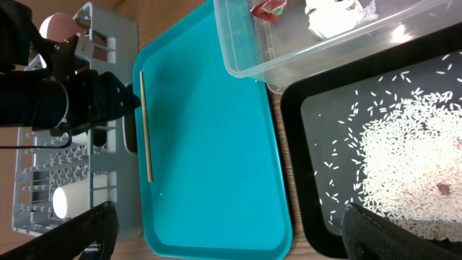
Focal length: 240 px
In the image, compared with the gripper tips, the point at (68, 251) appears lower.
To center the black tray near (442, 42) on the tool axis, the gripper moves 0.185 m right and 0.055 m up.
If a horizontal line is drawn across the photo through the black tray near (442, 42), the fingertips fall below it.
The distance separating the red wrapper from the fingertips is 0.286 m.
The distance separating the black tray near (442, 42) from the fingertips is 0.242 m.
